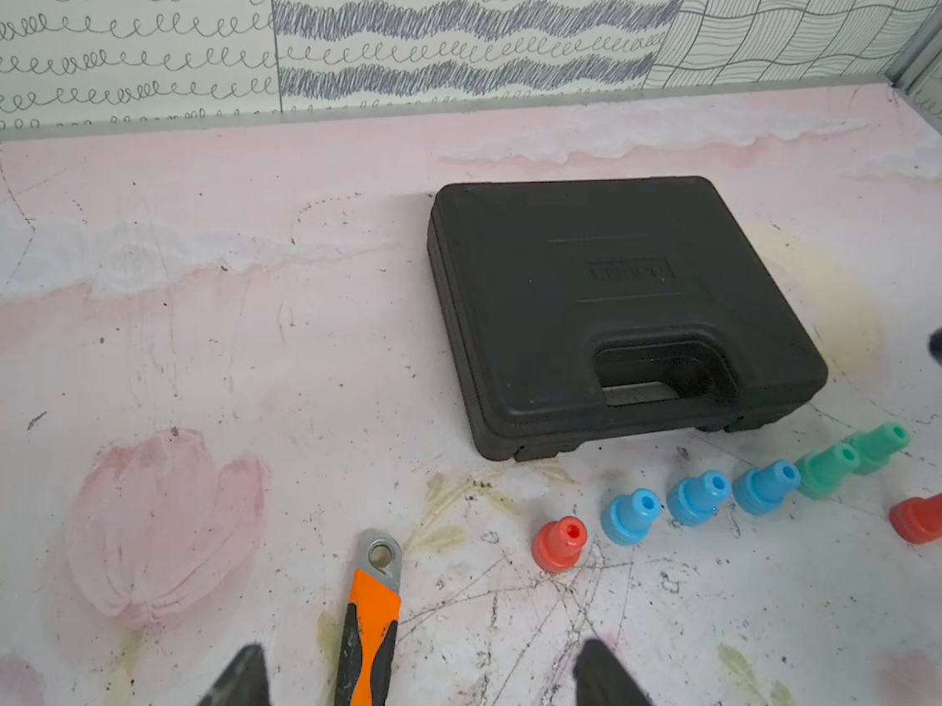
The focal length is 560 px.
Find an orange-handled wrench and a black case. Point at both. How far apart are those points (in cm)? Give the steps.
Orange-handled wrench: pixel (375, 588), depth ≈ 30.4 cm
Black case: pixel (618, 315), depth ≈ 35.9 cm
Difference across the image ≈ 20.8 cm
Depth difference = 35.9 - 30.4 = 5.5 cm
Total distance = sqrt(difference across the image^2 + depth difference^2) = sqrt(20.8^2 + 5.5^2) = 21.5 cm
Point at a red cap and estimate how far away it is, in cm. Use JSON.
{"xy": [924, 519], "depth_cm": 36.2}
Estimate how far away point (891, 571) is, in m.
0.363
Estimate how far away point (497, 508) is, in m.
0.351
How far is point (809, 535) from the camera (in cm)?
36.8
